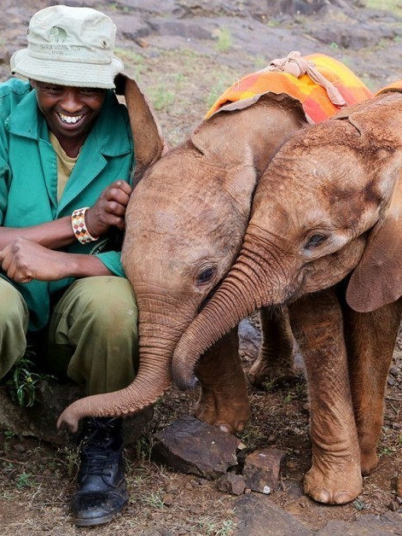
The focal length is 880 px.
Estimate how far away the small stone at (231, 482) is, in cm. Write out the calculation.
Edge pixels: (216, 484), (246, 484)
Real size ≈ 14.5 cm
Size in pixels = 246 - 216 = 30 px
Depth = focal length · real size / size in pixels = 880 · 14.5 / 30 = 425.3 cm
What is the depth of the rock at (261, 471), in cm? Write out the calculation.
Edge pixels: (269, 448), (258, 492)
Real size ≈ 22.8 cm
Size in pixels = √((269 - 258)² + (492 - 448)²) = 45 px
Depth = focal length · real size / size in pixels = 880 · 22.8 / 45 = 445.9 cm
